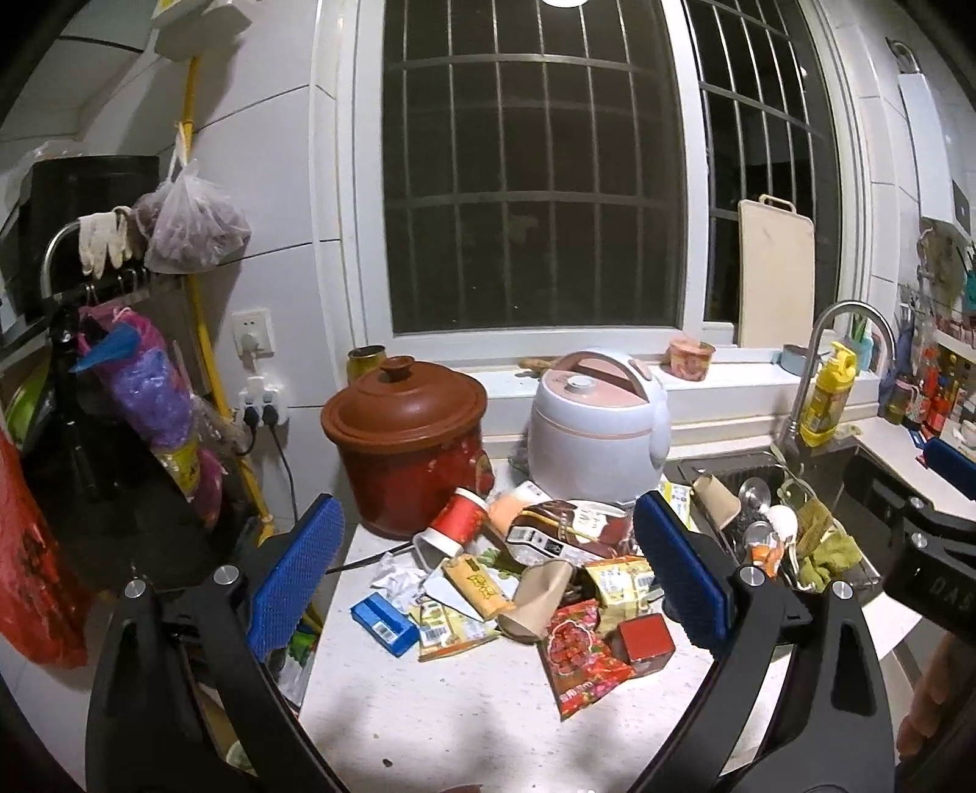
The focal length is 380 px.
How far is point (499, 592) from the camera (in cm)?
38.1
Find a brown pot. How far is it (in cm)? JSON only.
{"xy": [404, 427], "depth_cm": 44.1}
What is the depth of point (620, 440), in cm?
44.4
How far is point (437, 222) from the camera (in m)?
0.81
